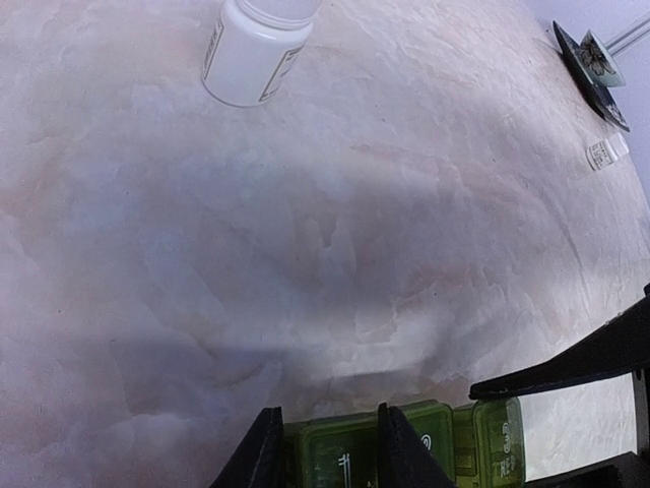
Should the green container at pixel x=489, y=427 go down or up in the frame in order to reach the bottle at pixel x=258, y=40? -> up
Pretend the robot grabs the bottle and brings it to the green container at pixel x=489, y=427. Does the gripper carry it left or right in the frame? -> right
